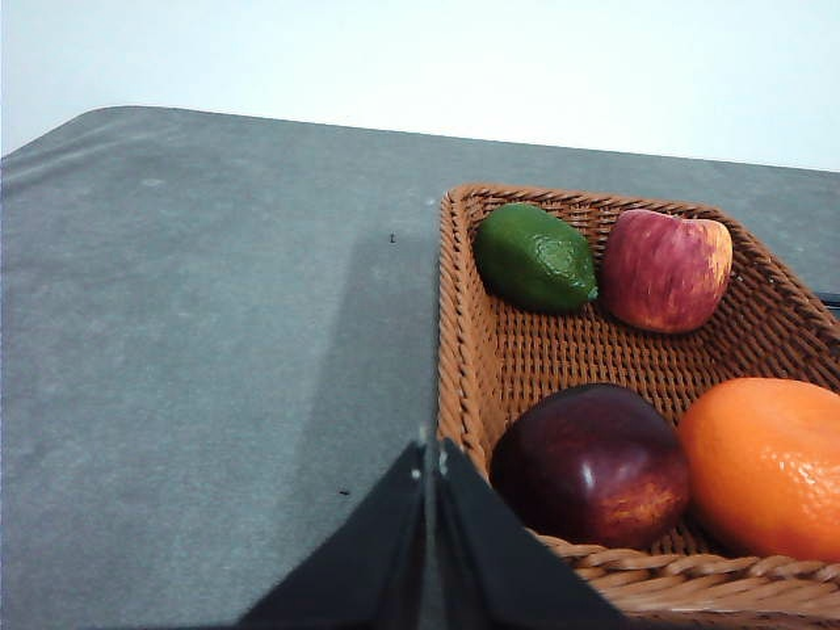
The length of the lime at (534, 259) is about 82 mm.
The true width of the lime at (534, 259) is 58 mm.
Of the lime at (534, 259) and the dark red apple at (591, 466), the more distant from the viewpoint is the lime.
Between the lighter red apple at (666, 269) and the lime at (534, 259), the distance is 71 mm.
